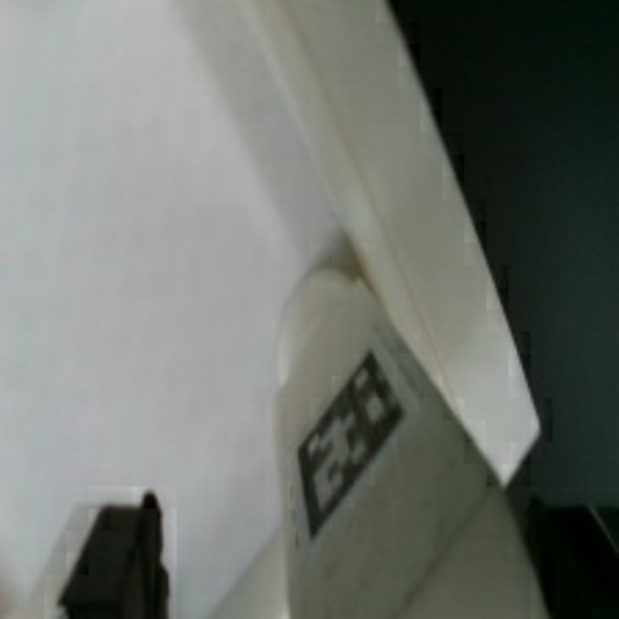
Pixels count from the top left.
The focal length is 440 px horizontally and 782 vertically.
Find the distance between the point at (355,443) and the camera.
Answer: around 8.5 cm
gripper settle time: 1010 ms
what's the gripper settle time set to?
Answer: 1010 ms
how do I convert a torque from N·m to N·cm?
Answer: Multiply the N·m value by 100 to get N·cm.
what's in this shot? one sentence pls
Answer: A blurry close-up of a pale part with a rounded end and a black-and-white square-pattern tag, next to a long off-white strip on a white surface, with dark gripper parts at the bottom edges.
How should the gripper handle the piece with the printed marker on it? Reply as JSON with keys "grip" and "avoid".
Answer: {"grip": "close gently on the sides of the body", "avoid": "covering or scuffing the printed marker, or knocking the strip beside it"}
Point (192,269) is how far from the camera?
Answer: around 13.5 cm
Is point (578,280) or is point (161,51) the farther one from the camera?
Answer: point (578,280)
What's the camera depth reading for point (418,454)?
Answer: around 7.1 cm
